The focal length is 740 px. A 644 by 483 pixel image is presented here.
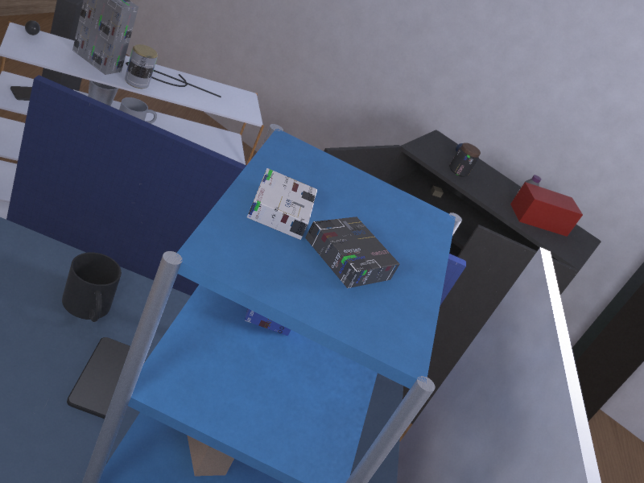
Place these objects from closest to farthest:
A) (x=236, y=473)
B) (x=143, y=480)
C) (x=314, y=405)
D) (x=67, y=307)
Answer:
(x=314, y=405) < (x=143, y=480) < (x=236, y=473) < (x=67, y=307)

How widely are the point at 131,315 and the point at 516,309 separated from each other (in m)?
0.693

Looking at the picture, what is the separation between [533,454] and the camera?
40.39 inches

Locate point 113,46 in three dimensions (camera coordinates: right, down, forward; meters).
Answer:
(-0.604, -0.565, 2.139)

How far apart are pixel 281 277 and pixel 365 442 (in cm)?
61.2

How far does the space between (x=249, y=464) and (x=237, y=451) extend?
0.024 m

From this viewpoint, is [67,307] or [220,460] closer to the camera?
[220,460]

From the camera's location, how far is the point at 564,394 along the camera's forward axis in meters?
1.011

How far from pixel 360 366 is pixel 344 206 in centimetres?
26.2

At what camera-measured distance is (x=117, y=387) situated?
895mm

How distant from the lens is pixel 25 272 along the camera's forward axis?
4.385 ft

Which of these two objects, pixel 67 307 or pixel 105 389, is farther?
pixel 67 307

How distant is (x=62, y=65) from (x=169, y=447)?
4.541 ft

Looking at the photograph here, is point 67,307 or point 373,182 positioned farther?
point 67,307

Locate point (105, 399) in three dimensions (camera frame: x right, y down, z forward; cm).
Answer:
(-34.6, 25.3, 118.1)

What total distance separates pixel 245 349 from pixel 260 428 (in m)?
0.136

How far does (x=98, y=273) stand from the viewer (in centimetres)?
135.0

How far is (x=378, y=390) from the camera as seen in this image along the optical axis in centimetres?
146.0

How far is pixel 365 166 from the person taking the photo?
8.140 ft

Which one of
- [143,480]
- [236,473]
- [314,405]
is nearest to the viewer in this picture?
[314,405]

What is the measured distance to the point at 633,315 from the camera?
2743 mm

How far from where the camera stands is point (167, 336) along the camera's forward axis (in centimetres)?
101.2

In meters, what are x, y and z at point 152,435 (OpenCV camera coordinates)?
(-0.264, 0.302, 1.154)
